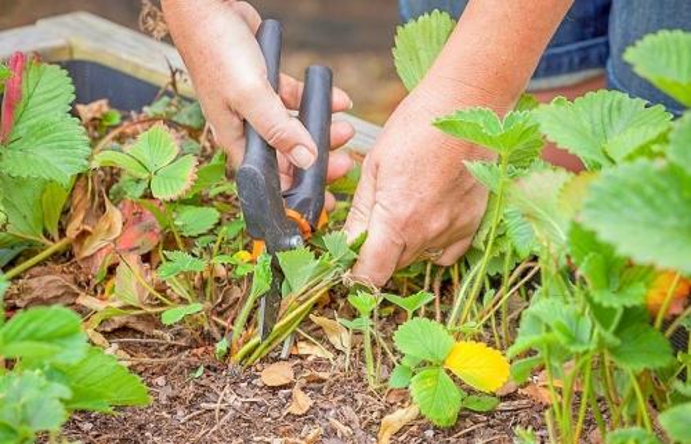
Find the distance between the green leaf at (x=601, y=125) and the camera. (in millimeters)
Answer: 899 mm
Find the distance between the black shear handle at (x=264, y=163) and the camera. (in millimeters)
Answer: 1068 mm
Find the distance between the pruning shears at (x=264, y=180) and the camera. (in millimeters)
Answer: 1042 mm
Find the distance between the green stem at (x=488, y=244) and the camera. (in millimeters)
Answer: 1035 mm
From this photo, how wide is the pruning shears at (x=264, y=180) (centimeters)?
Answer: 5.3 cm
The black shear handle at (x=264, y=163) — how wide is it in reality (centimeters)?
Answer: 2.0 cm
